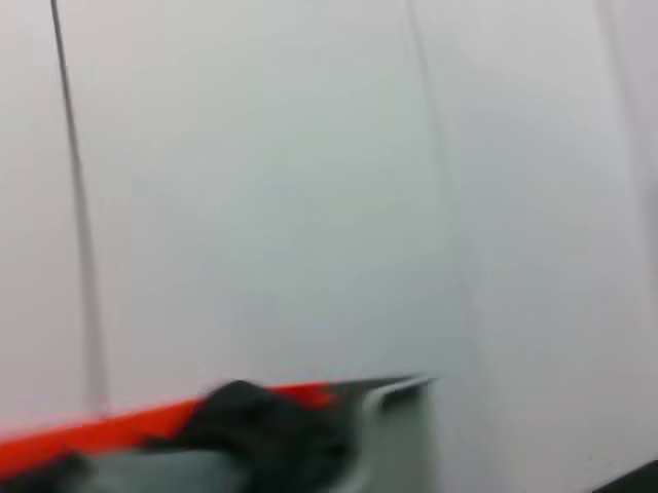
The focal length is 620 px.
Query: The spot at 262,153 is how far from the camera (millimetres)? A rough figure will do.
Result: 596 mm.
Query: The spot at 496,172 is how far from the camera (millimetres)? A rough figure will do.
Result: 760 mm.
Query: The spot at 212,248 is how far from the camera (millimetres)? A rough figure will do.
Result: 549 mm.
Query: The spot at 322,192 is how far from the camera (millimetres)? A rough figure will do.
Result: 620 mm.
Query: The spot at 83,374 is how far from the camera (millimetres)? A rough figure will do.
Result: 464 mm.
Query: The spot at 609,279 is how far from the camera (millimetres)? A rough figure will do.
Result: 823 mm.
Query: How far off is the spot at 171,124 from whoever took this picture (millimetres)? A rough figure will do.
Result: 551 mm.
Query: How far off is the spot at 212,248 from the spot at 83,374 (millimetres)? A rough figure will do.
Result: 149 mm.
